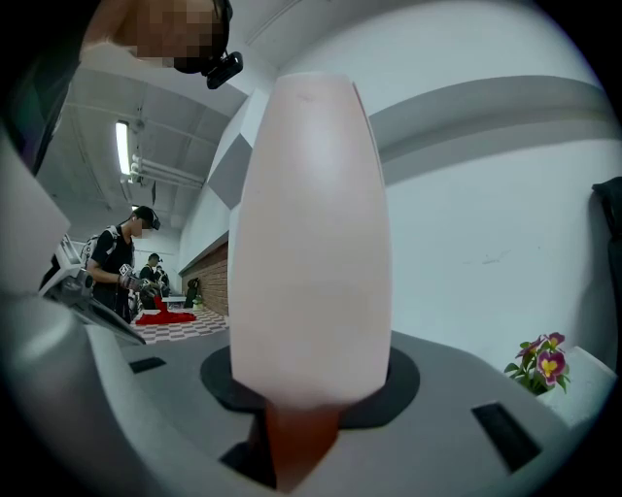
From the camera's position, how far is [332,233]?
51 mm

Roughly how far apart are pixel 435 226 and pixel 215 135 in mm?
2543

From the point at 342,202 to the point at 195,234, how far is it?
7.829 ft

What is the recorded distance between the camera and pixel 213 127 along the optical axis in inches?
55.04

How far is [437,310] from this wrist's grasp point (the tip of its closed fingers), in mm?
408

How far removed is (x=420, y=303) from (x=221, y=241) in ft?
4.383

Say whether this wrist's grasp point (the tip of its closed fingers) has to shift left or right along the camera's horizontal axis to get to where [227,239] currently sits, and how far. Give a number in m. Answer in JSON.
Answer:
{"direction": "left", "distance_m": 0.672}

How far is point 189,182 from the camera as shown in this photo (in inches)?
76.69

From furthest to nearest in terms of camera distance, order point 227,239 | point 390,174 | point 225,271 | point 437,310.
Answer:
point 225,271 → point 227,239 → point 390,174 → point 437,310

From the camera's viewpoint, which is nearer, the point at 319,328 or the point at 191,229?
the point at 319,328

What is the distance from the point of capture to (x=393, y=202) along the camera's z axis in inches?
16.10

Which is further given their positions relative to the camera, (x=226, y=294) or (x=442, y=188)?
(x=226, y=294)

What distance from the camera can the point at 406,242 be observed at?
1.230 ft

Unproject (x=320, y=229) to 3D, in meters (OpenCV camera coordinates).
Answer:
(0.003, -0.006, 0.052)

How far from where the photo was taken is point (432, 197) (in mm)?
335

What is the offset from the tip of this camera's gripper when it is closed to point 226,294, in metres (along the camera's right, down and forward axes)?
(-0.742, 0.374, 1.056)

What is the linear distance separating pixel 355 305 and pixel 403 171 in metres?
0.514

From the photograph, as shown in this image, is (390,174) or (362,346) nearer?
(362,346)

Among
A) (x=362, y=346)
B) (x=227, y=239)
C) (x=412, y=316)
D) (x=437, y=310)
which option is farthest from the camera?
(x=227, y=239)

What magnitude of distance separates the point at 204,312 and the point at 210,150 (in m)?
2.196

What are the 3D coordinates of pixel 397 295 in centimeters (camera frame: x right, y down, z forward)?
(24.5, 14.1, 37.4)

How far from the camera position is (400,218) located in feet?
1.283

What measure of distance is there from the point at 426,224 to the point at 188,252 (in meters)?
3.093

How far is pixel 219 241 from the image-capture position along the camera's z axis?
1118 millimetres

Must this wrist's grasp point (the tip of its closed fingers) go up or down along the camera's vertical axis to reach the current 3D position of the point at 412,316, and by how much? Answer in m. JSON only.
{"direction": "down", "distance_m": 0.143}

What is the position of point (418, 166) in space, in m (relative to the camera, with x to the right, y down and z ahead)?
(0.331, -0.249, 0.362)

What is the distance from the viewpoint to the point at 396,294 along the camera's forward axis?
0.376 meters
